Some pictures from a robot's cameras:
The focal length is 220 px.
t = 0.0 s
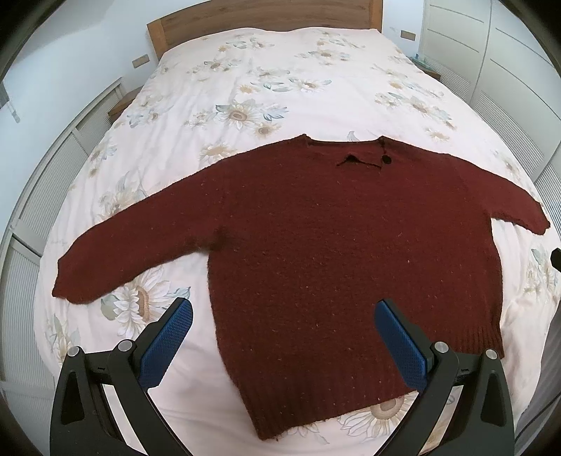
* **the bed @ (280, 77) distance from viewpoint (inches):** 25.0
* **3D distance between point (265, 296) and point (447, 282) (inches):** 10.6
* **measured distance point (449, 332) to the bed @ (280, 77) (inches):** 34.2
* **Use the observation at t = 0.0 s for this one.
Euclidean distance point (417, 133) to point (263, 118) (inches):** 15.4
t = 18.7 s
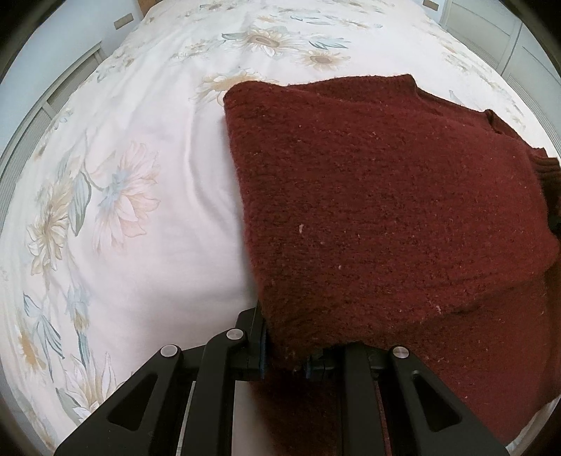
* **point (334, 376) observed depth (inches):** 2.5
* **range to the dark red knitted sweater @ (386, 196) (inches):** 3.9
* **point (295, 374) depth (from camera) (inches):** 3.2
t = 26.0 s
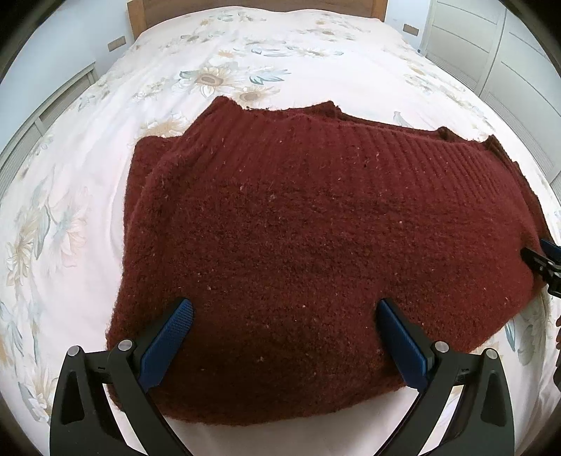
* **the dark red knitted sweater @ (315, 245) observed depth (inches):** 4.2
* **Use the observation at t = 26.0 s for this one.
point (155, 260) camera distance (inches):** 3.9
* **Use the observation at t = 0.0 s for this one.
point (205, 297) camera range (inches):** 10.8
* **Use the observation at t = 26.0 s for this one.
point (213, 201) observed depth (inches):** 4.5
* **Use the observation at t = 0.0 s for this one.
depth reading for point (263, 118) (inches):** 18.6
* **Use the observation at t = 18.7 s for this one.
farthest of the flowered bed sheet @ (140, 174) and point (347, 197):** flowered bed sheet @ (140, 174)
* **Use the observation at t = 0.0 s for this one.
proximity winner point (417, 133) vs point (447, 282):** point (447, 282)
